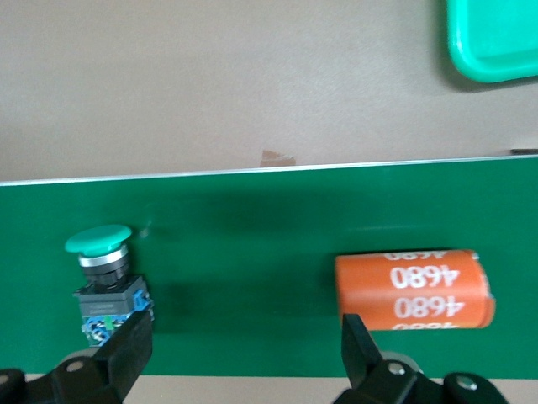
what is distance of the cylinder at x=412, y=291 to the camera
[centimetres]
Its depth is about 18.2 centimetres.
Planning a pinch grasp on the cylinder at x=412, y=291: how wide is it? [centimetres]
4.4 centimetres wide.
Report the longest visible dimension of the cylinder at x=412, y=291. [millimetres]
close to 84 millimetres
